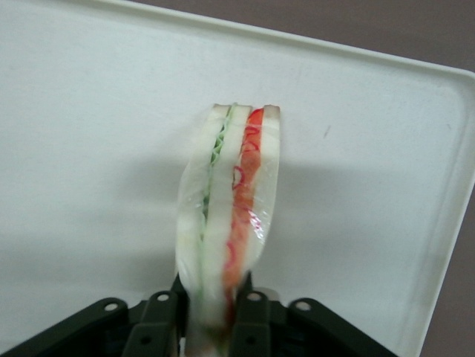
Query: Which way and how far, on each of its three axes, should the hand travel to reach the tray at pixel <386, 170>?
Result: Right 122 millimetres, up 52 millimetres, forward 60 millimetres
Query: Compute the left/right, up/down and forward/back components of the move to the sandwich at pixel <228, 215>, in the hand frame.
Result: Right 7 millimetres, up 41 millimetres, back 22 millimetres
